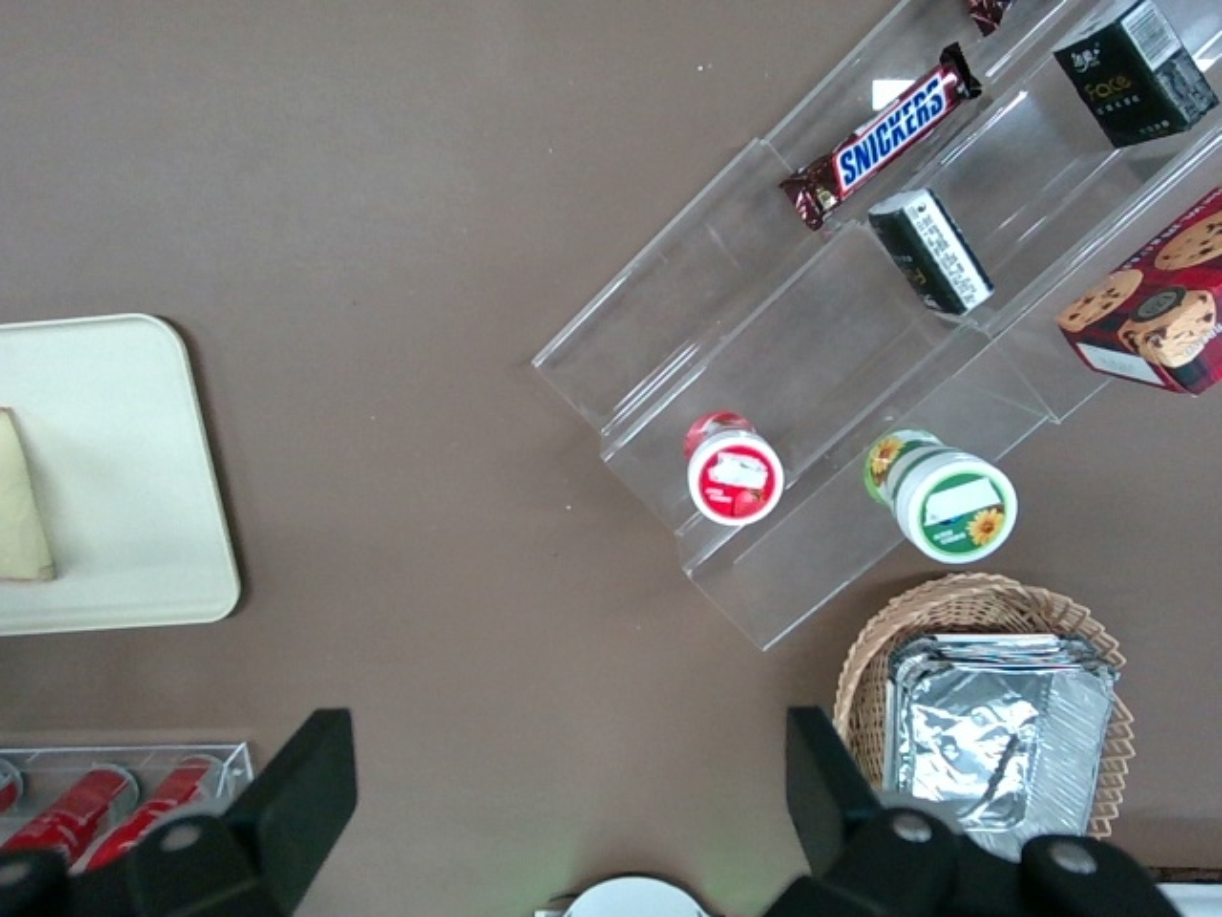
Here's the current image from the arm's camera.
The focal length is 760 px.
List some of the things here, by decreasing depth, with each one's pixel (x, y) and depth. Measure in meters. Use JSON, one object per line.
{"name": "round wicker basket", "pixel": [969, 602], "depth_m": 0.617}
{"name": "clear plastic organizer", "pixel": [820, 341], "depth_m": 0.582}
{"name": "brown chocolate bar", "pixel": [818, 188], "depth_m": 0.485}
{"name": "small black box", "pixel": [917, 232], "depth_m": 0.419}
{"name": "red and white container", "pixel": [736, 476], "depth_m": 0.389}
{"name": "white and green container", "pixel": [953, 505], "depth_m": 0.360}

